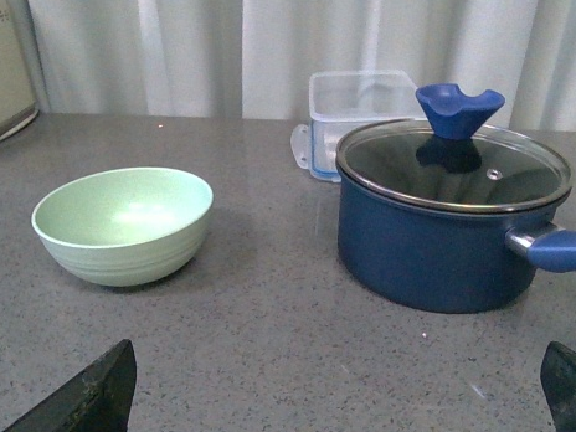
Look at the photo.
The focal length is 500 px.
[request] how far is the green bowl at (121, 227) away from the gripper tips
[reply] 375mm
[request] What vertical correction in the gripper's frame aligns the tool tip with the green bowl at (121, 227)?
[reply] 138mm down
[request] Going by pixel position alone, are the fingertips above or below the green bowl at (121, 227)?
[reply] below
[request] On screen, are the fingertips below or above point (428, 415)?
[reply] above
